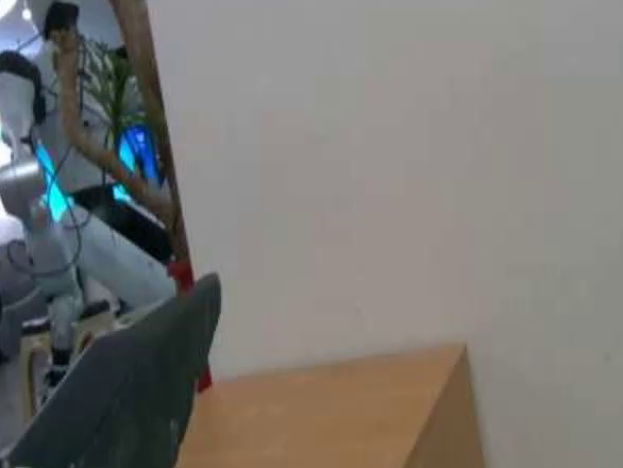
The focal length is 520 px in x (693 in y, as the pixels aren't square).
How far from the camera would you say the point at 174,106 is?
838mm

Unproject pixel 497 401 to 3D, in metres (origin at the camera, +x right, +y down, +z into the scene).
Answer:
(0.255, 0.174, 0.684)

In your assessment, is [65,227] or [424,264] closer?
[424,264]

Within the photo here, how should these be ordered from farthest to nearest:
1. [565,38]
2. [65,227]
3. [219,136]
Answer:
[65,227] > [219,136] > [565,38]

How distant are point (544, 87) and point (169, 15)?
0.559 m

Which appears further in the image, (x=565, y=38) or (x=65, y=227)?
(x=65, y=227)

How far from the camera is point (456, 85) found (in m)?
0.648

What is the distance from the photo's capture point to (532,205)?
626 millimetres

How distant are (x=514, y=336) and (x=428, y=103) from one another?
26.0 cm

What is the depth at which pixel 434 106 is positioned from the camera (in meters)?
0.664

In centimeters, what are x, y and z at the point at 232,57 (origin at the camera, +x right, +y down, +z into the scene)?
(-11.4, -19.5, 78.5)

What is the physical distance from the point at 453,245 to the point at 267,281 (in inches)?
11.62

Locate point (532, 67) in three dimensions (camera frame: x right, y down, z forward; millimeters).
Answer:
(272, -154, 602)

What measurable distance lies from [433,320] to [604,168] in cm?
27.0

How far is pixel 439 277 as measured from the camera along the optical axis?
0.696 m

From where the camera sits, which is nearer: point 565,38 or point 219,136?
point 565,38

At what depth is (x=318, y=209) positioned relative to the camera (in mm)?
762

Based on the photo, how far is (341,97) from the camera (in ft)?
2.364

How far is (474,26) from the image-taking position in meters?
0.626

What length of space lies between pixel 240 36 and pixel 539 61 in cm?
42.3

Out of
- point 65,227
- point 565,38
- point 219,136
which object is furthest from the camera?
point 65,227

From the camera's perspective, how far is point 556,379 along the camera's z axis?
0.644 metres

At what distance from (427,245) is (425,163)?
3.34 inches
